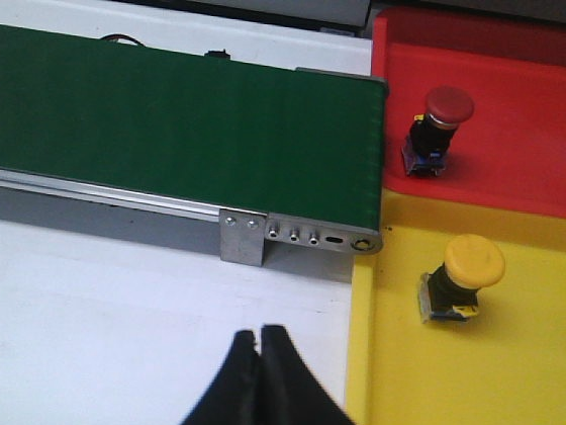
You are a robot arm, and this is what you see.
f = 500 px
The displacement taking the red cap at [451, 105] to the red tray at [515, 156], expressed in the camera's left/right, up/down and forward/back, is 3.6 inches to the right, 1.1 inches down and 3.1 inches forward.
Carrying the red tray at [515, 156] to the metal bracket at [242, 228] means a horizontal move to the left in the frame.
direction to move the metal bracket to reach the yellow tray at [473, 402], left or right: right
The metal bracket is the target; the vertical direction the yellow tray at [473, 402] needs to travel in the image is up.
